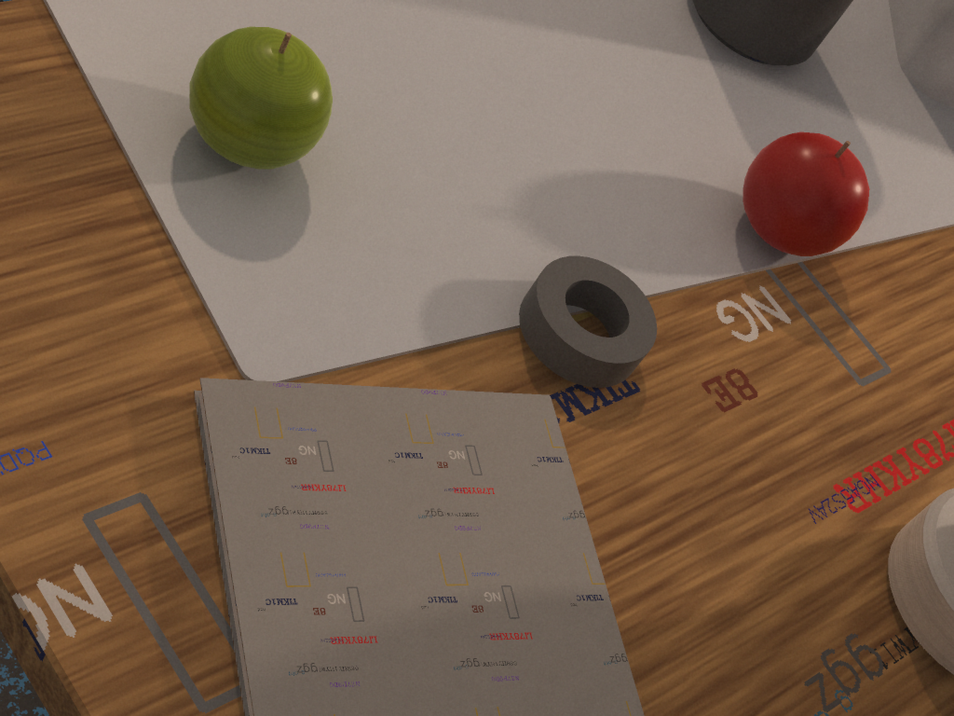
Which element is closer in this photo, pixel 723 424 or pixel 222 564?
pixel 222 564

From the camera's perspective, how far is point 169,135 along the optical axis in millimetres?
735

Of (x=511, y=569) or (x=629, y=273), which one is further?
(x=629, y=273)

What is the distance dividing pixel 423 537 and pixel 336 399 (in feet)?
0.223

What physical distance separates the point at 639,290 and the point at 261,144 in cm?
18.6

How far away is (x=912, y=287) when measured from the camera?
89.0 cm

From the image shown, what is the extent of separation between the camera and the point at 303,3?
2.702ft

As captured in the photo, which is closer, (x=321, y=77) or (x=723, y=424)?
(x=321, y=77)

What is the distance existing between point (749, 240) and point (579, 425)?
0.177m

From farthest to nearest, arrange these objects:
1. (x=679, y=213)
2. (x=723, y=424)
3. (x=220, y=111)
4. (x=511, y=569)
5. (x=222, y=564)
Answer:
(x=679, y=213)
(x=723, y=424)
(x=220, y=111)
(x=511, y=569)
(x=222, y=564)

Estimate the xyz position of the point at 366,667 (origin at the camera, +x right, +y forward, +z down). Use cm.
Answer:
(-4.0, 60.8, 11.2)

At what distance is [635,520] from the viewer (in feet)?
2.345

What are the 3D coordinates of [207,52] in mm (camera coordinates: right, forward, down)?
(-115, 715, -130)

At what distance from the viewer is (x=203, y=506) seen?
0.632 m

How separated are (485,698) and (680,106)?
39.5cm

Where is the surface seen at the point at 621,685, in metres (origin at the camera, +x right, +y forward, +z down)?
(0.056, 0.649, 0.127)

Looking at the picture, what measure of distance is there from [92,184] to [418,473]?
18.5cm

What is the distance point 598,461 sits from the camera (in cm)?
72.6

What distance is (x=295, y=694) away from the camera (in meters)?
0.590

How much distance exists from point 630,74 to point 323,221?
0.769 feet

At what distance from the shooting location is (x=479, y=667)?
0.627 m

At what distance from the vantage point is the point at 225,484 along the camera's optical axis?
0.630 meters

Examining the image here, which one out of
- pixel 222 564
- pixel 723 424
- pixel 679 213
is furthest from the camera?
pixel 679 213
